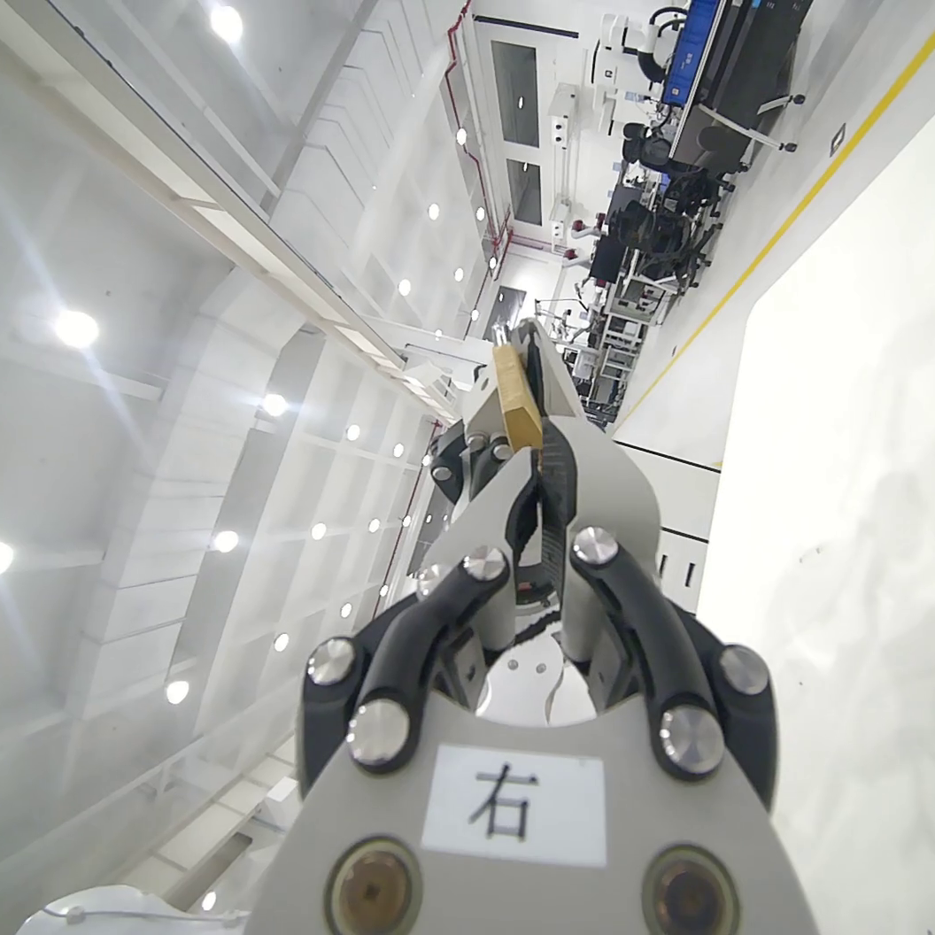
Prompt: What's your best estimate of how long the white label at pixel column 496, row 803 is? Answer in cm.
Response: 2.2 centimetres

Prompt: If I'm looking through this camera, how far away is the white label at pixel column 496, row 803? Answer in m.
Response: 0.050 metres

